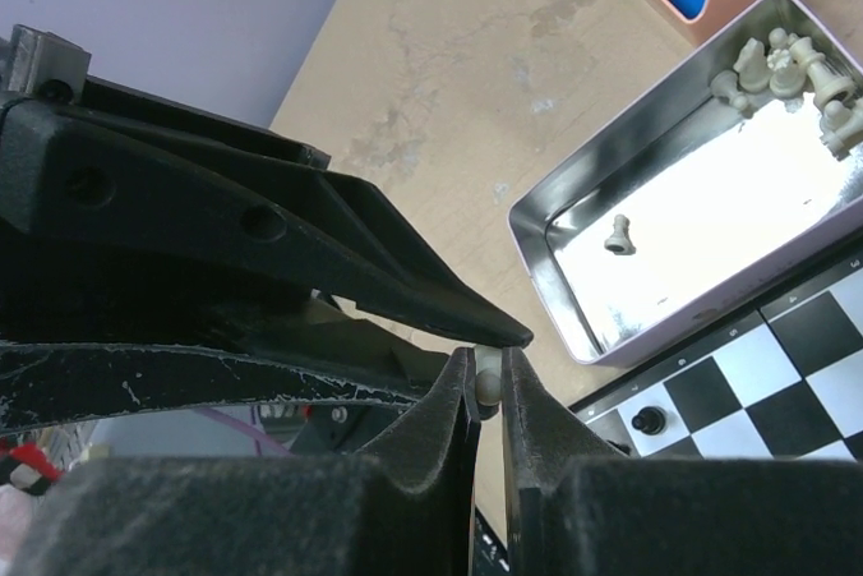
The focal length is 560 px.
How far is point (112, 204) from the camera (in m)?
0.105
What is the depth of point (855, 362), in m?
0.258
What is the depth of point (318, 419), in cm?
49.7
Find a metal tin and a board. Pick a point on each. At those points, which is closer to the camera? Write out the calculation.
Metal tin: at (734, 194), depth ≈ 31.4 cm
Board: at (852, 371), depth ≈ 25.9 cm
Compare the depths: 25.9 < 31.4
Closer to the camera: board
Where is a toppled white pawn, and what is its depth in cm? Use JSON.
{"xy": [750, 67], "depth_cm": 29.6}
